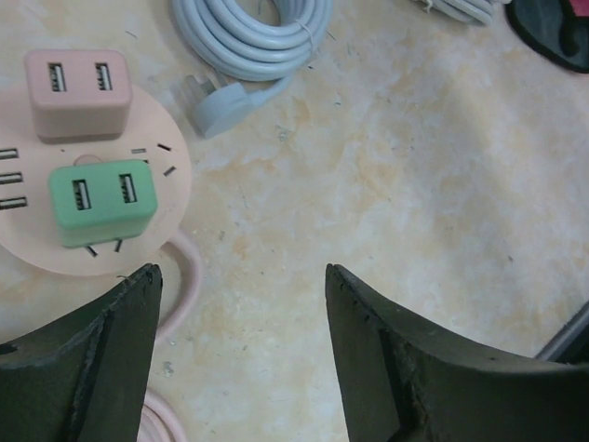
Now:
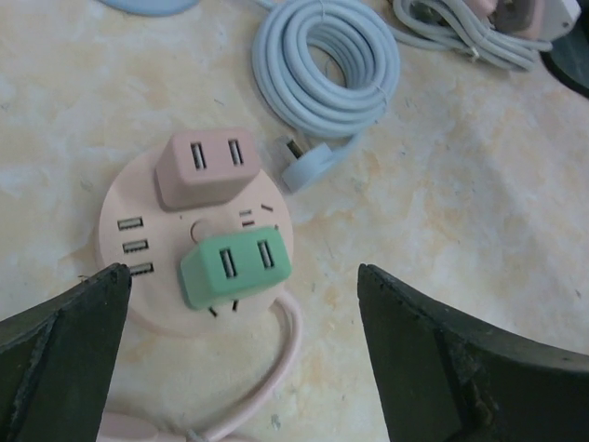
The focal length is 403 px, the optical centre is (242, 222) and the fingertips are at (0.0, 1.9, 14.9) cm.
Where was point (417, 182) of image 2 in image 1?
[350, 135]
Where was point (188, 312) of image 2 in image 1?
[63, 250]
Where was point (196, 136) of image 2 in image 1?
[56, 56]
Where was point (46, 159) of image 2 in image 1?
out of view
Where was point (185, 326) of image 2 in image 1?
[62, 264]
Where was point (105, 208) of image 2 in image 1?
out of view
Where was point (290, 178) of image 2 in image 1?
[200, 118]
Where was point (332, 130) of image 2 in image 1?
[252, 71]
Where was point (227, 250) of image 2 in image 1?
[83, 181]
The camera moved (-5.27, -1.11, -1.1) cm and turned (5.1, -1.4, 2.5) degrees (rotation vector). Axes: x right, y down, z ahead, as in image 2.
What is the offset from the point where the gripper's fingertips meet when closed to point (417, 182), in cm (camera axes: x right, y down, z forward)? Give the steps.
In image 1: (350, 135)
Lens distortion: small
With the camera's turn undone = (350, 135) rotated by (-5.1, 1.4, -2.5) degrees = (356, 167)
Disparity in x = 356 - 417 = -61 px
Pixels from centre = 356 - 242 = 114 px
Depth = (focal length * move right - pixels from centre * move ahead) / disparity = (403 * (-5.27) - 114 * (-1.1)) / (-61) = (-2123.81 - (-125.4)) / (-61) = -1998.41 / (-61) = 32.8 cm
Right of the camera = (x - centre x) * depth / focal length = (417 - 242) * 32.8 / 403 = 14.2 cm
Down from the camera = (y - centre y) * depth / focal length = (182 - 222) * 32.8 / 403 = -3.3 cm
From the fingertips = (right, down, depth) - fingertips = (14.2, -3.3, 32.8) - (0.0, 1.9, 14.9) = (14.2, -5.2, 17.9) cm
Between the fingers? no
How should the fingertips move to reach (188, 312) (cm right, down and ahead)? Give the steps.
In image 1: (63, 250)
Lens distortion: small
With the camera's turn undone = (63, 250) rotated by (-5.1, 1.4, -2.5) degrees = (75, 293)
Disparity in x = 75 - 188 = -113 px
Pixels from centre = 75 - 242 = -167 px
Depth = (focal length * move right - pixels from centre * move ahead) / disparity = (403 * (-5.27) - (-167) * (-1.1)) / (-113) = (-2123.81 - 183.7) / (-113) = -2307.51 / (-113) = 20.4 cm
Right of the camera = (x - centre x) * depth / focal length = (188 - 242) * 20.4 / 403 = -2.7 cm
Down from the camera = (y - centre y) * depth / focal length = (312 - 222) * 20.4 / 403 = 4.6 cm
From the fingertips = (right, down, depth) - fingertips = (-2.7, 4.6, 20.4) - (0.0, 1.9, 14.9) = (-2.7, 2.7, 5.5) cm
Between the fingers? no
